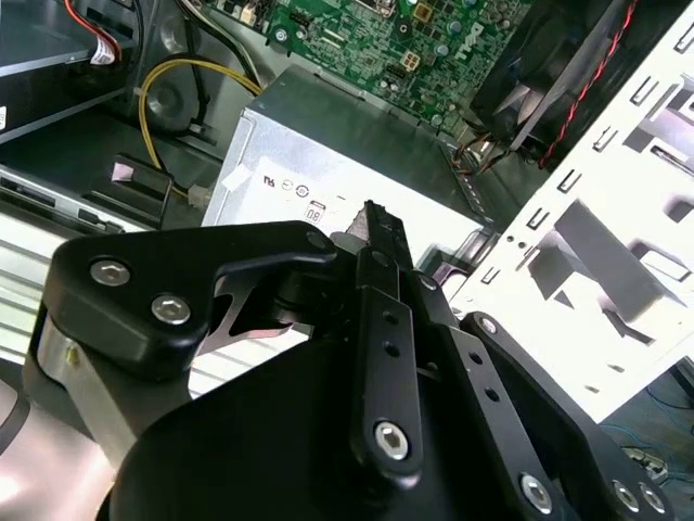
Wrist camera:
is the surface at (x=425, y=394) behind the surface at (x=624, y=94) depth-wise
No
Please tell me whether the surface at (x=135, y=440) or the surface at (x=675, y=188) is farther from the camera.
The surface at (x=675, y=188)
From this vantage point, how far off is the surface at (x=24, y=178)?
21.1 cm
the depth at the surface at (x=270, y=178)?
21.4 cm
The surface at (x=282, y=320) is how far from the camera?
11.4 cm
